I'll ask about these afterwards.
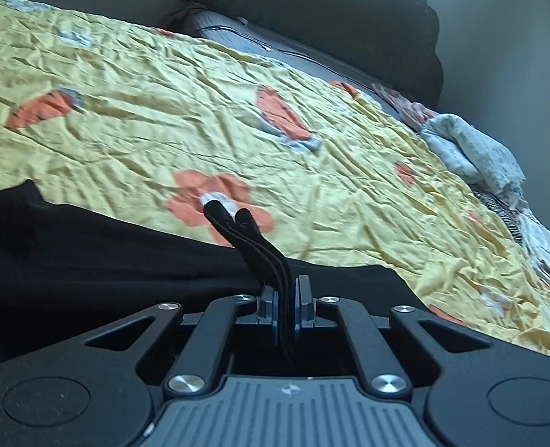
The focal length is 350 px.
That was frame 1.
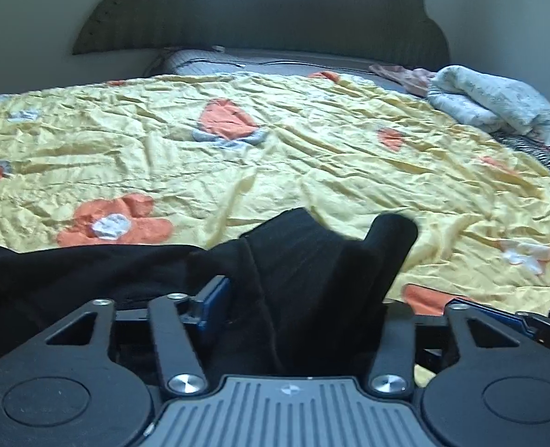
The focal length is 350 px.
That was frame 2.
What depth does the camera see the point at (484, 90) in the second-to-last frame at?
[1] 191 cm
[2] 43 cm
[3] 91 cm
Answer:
1
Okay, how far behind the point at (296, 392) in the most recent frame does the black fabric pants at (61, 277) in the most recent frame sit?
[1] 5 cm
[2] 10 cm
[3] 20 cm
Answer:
2
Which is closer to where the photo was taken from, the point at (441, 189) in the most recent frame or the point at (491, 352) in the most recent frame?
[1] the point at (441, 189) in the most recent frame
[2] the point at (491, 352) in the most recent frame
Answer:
2
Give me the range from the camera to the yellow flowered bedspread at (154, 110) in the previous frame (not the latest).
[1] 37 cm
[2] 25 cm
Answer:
1
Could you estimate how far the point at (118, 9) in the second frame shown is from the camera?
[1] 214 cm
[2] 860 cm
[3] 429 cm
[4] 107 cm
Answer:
4
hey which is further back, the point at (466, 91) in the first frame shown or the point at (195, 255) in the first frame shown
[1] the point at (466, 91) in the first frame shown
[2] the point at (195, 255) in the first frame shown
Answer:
1
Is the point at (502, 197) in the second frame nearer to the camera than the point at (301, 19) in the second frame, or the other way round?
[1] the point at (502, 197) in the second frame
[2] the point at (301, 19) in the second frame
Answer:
1
